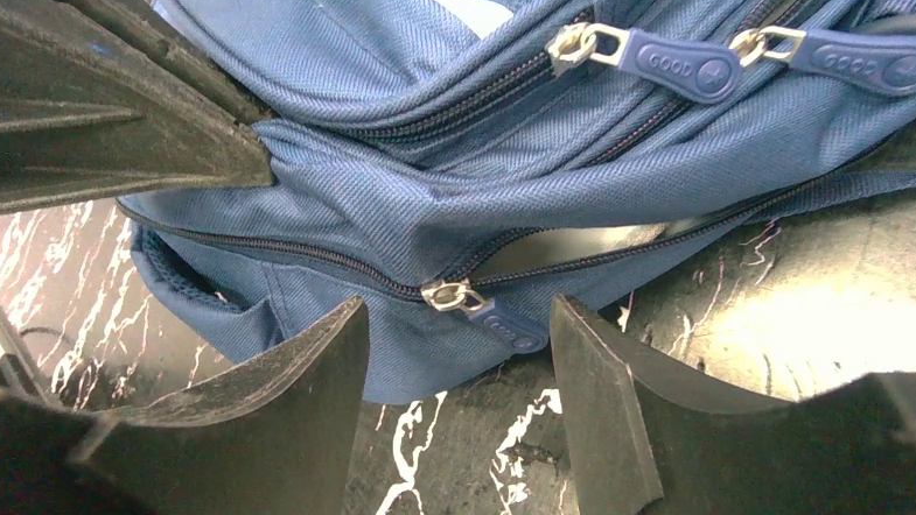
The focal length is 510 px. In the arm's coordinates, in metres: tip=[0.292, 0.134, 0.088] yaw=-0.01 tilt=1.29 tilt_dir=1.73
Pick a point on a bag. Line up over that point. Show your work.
Bag: pixel (554, 112)
Going straight down, the gripper lands at: (441, 300)
Offset right in the picture ≈ 0.045 m
Offset up in the picture ≈ 0.037 m
Picture right, in the arm's axes = (cos(yaw), sin(yaw)) = (cos(-0.01), sin(-0.01)) = (1.000, -0.010)
Picture up, in the arm's axes = (-sin(yaw), cos(yaw)) = (0.010, 1.000)
Move = offset right × picture right + offset up × picture up = 0.045 × (1.000, -0.010) + 0.037 × (0.010, 1.000) = (0.045, 0.037) m
Goal = tip + move = (0.292, 0.134) + (0.045, 0.037) = (0.337, 0.171) m
Length of the move = √(0.045² + 0.037²) = 0.058 m
Lined up before the move (within 0.02 m)? 0.058 ≥ 0.02, so no
